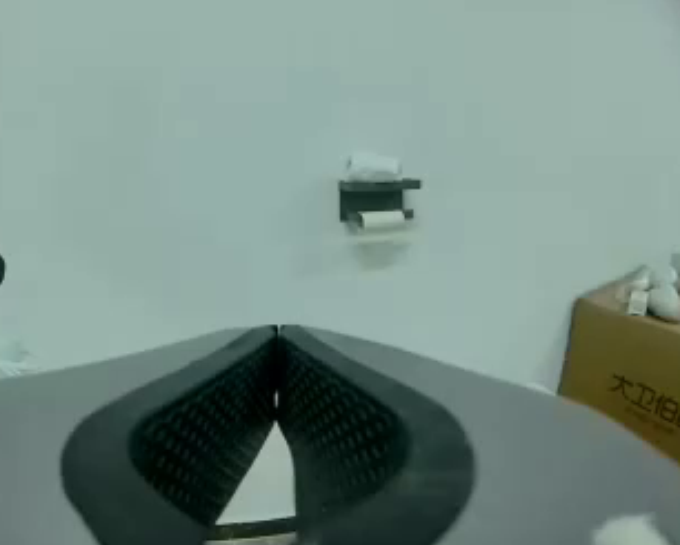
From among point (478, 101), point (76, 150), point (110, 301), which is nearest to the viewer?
point (76, 150)

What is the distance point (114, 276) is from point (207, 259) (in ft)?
0.695

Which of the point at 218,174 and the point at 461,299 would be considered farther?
the point at 461,299

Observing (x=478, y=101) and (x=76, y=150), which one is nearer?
(x=76, y=150)

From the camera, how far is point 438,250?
2.802ft

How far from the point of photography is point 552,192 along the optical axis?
36.68 inches

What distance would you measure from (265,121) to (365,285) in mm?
443

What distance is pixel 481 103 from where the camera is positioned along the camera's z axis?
791mm

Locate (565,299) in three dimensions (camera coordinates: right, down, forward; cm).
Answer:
(73.0, 12.0, 105.1)

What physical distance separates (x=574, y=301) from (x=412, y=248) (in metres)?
0.677

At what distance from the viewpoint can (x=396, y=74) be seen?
705mm

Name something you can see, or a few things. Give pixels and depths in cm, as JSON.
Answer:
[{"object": "holder", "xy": [376, 199], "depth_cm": 75.2}]

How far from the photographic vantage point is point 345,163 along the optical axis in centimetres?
72.3

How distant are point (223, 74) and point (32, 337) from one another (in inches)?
29.92

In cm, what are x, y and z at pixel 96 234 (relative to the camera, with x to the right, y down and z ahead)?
(-51.1, -5.3, 60.4)

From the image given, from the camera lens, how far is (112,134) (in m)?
0.555

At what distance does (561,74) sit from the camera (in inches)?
33.48

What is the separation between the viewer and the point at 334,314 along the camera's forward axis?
80.9 centimetres
